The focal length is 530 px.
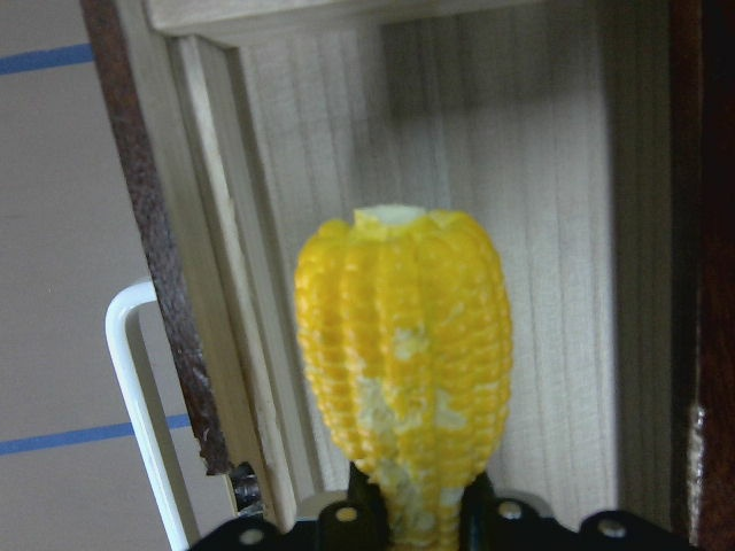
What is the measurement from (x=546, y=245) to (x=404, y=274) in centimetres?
12.7

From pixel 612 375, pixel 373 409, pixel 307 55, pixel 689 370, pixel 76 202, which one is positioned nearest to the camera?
pixel 373 409

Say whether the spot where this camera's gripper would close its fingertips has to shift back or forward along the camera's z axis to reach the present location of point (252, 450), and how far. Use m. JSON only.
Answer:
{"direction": "forward", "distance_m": 0.023}

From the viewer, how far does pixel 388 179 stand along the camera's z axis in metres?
0.210

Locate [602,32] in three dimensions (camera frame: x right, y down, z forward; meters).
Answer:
(0.087, -0.092, 0.198)

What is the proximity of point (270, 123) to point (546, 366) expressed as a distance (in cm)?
15.5

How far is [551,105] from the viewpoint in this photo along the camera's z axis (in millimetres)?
205

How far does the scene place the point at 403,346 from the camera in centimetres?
11.1

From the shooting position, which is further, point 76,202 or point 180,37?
point 76,202

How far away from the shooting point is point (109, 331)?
0.184 metres

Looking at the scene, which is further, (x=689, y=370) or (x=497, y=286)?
(x=689, y=370)

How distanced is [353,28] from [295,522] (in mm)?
163

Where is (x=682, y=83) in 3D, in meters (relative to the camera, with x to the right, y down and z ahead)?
(0.076, -0.047, 0.128)

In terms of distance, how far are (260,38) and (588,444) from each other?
221 mm

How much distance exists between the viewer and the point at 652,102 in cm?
20.6

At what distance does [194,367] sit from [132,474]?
27.6cm

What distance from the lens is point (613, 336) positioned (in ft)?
0.761

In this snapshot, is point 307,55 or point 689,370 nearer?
point 689,370

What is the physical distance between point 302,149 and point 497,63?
0.081 m

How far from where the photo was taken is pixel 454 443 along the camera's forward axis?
0.119 m

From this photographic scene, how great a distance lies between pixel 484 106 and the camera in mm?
204

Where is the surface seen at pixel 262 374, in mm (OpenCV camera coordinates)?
(-39, 35, 190)

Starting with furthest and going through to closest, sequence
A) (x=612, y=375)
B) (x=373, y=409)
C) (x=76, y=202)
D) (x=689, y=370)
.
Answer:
(x=76, y=202) > (x=612, y=375) > (x=689, y=370) > (x=373, y=409)

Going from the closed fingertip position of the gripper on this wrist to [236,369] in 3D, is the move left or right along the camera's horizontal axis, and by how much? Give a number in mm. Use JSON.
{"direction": "left", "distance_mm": 58}

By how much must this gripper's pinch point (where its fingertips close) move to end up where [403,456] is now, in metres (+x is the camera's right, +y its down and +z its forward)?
(-0.005, -0.018, -0.041)

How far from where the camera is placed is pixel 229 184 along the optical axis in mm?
172

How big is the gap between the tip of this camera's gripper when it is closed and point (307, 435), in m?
0.081
